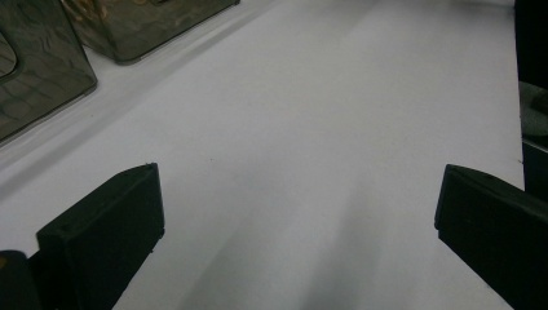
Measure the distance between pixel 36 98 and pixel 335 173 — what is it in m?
0.172

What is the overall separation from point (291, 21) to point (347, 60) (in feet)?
0.244

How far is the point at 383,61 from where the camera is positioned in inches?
9.52

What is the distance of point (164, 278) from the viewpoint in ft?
0.385

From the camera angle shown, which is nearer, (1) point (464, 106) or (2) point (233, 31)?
(1) point (464, 106)

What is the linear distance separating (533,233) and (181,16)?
0.244 metres

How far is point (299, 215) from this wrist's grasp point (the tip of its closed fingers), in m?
0.037

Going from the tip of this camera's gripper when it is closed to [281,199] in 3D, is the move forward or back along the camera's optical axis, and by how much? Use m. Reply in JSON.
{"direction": "forward", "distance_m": 0.033}

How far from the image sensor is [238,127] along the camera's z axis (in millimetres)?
176

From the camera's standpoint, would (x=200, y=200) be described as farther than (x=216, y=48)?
No

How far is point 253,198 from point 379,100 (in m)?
0.125

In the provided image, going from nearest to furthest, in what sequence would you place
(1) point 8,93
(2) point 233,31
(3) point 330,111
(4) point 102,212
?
(4) point 102,212 < (1) point 8,93 < (3) point 330,111 < (2) point 233,31

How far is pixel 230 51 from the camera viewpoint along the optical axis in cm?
22.7

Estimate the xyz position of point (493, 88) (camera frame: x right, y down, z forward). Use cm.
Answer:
(18.4, -5.6, 23.3)

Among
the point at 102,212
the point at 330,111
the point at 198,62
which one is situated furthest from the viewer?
the point at 198,62

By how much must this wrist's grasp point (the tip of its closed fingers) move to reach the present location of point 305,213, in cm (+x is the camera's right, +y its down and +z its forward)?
(0.7, 2.3, 3.0)

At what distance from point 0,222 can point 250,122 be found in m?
0.131

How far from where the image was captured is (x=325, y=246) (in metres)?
0.134

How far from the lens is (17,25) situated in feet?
0.434

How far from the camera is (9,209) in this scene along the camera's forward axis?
0.129m

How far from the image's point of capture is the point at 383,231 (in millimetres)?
141

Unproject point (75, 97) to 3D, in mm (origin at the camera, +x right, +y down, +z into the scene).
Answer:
(-124, -36, 174)

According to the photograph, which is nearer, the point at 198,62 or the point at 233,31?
the point at 198,62

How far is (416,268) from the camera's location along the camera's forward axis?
0.131 m

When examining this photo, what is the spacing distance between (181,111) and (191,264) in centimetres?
9.8

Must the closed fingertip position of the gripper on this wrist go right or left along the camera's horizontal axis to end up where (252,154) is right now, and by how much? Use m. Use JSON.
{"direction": "left", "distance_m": 0.022}

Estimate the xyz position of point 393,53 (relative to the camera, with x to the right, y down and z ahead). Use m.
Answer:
(0.108, -0.092, 0.252)
